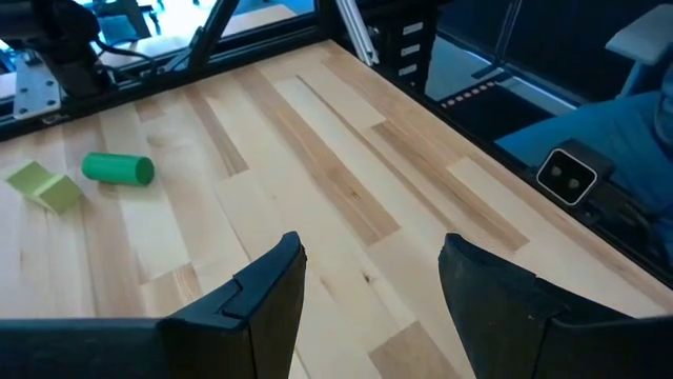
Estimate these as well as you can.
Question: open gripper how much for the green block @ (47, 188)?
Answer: 1.2 inches

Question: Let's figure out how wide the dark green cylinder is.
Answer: 1.2 inches

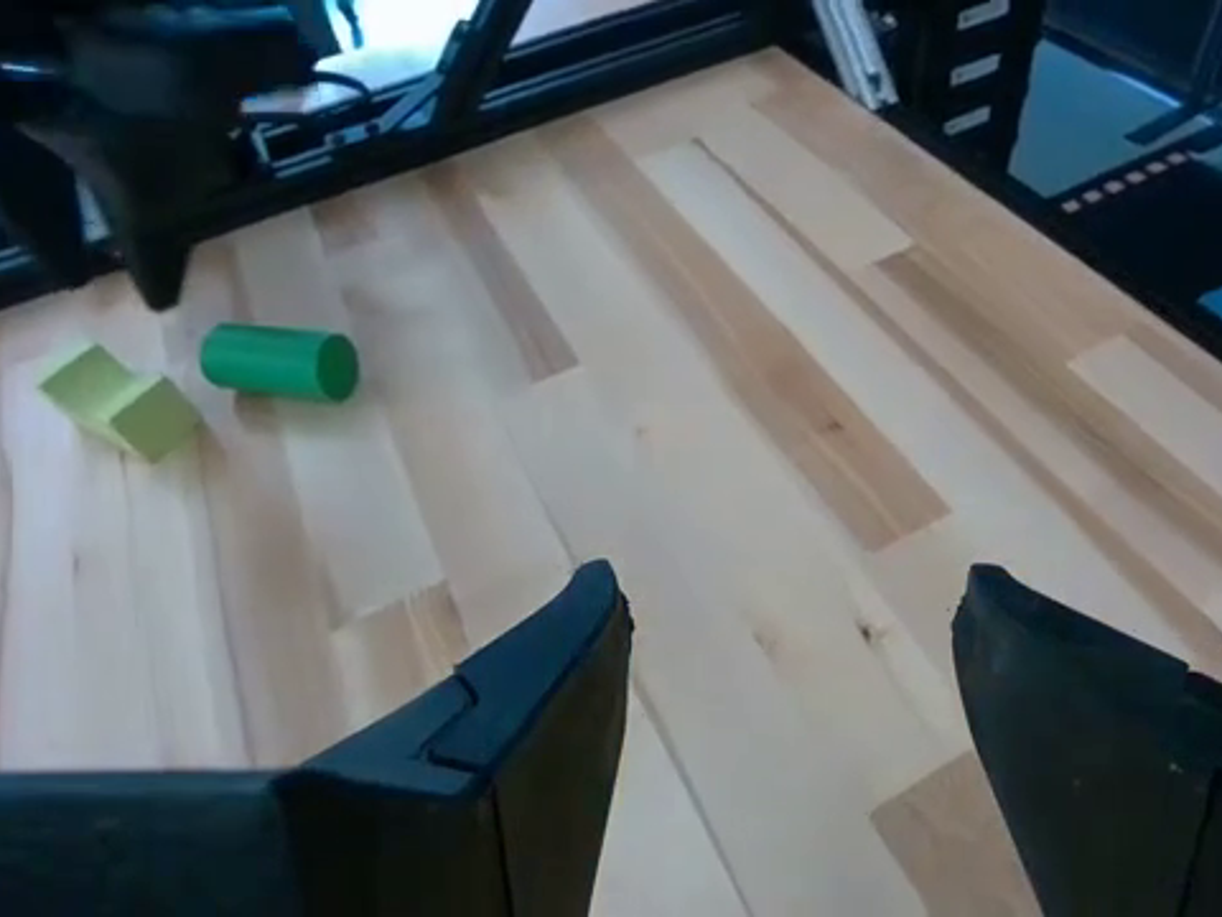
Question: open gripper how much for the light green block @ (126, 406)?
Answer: 1.2 inches

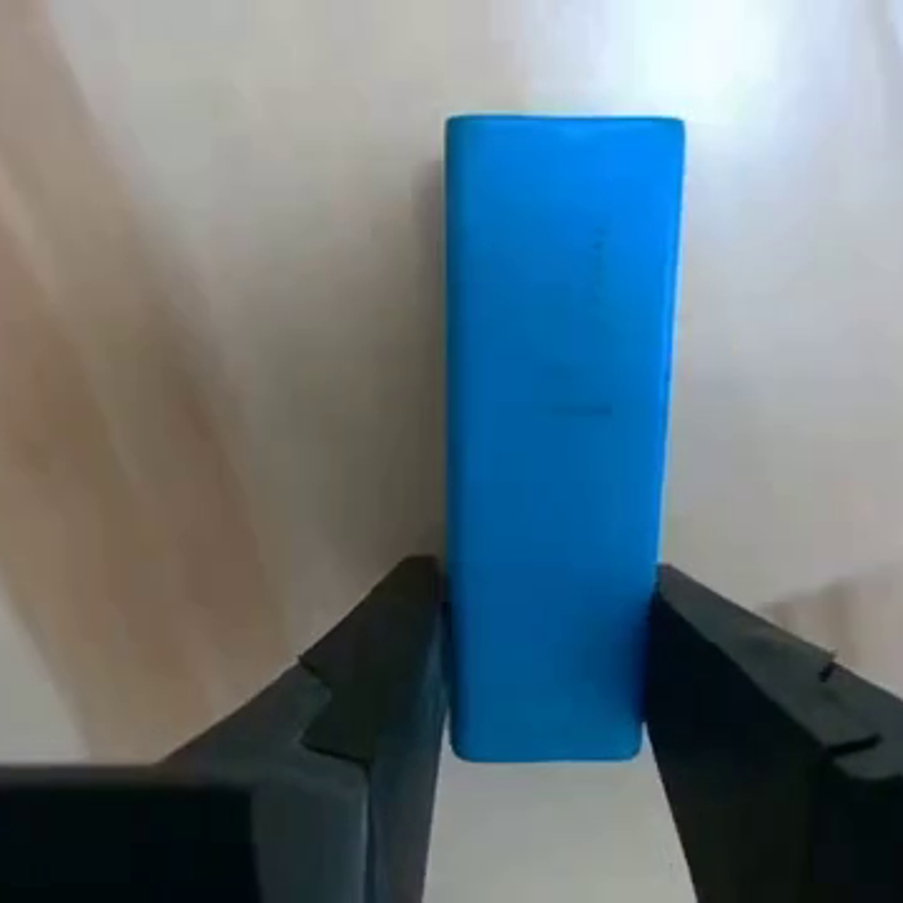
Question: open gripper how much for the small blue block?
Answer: 0.9 inches

